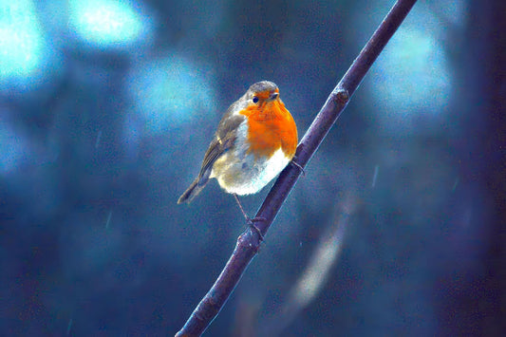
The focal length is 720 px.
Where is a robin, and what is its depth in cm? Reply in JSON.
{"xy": [248, 145], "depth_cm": 64.5}
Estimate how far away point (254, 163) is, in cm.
64.3
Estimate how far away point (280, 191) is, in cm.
53.7
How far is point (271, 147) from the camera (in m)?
0.615
